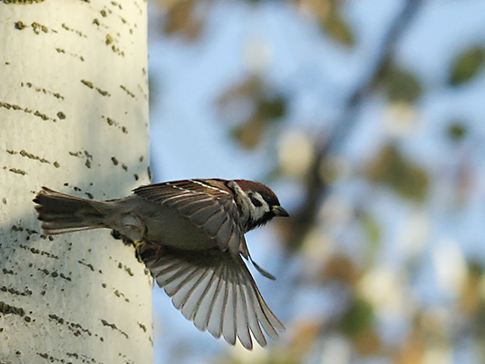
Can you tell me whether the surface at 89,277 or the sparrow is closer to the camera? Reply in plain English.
Of the surface at 89,277 and the sparrow, the one in front from the camera's view is the surface at 89,277.
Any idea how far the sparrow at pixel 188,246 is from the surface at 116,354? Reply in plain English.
Between the sparrow at pixel 188,246 and the surface at 116,354, the distance is 8.4 inches.
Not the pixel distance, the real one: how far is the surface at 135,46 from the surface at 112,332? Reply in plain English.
distance from the surface at 135,46 to the surface at 112,332 is roughly 5.9 inches
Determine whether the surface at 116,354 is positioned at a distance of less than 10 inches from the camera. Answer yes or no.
No
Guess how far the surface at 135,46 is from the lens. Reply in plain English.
From the lens, the surface at 135,46 is about 24.9 inches away.
